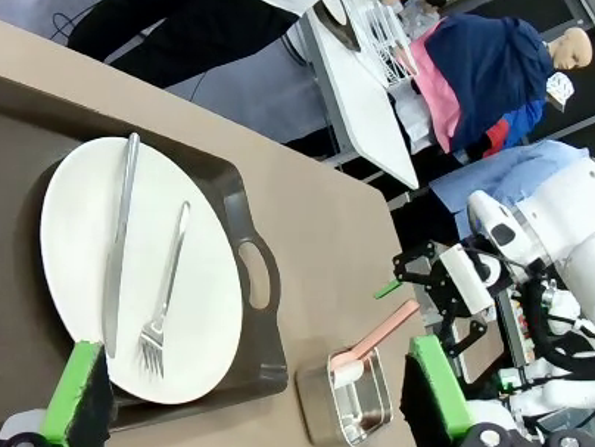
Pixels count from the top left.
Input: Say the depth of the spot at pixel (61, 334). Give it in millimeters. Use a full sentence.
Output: The spot at pixel (61, 334) sits 387 mm from the camera.
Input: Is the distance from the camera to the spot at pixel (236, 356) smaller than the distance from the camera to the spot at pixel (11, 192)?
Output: No.
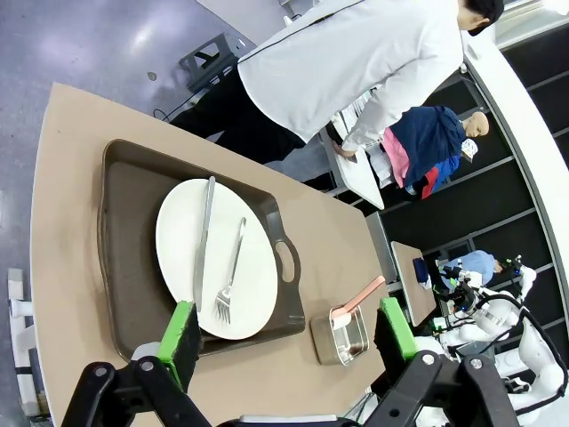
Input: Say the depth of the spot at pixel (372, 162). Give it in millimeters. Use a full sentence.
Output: The spot at pixel (372, 162) sits 2089 mm from the camera.
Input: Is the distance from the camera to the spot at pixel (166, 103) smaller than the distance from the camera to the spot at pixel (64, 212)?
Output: No.
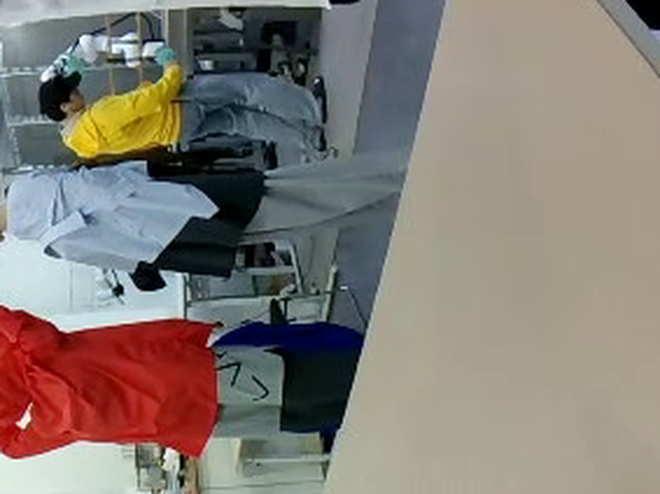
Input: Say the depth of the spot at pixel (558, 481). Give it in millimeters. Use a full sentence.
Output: The spot at pixel (558, 481) sits 366 mm from the camera.
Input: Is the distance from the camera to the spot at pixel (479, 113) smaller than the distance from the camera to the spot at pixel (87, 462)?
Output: Yes.
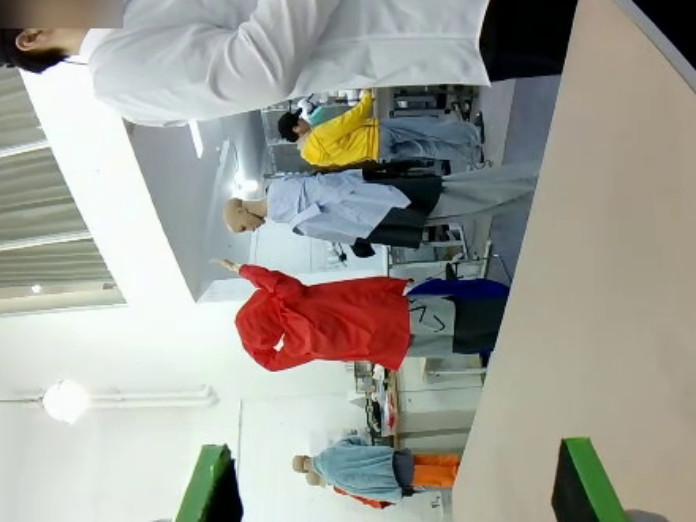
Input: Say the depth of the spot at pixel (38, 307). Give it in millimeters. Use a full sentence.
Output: The spot at pixel (38, 307) sits 4765 mm from the camera.
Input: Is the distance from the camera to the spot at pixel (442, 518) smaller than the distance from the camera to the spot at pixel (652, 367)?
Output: No.
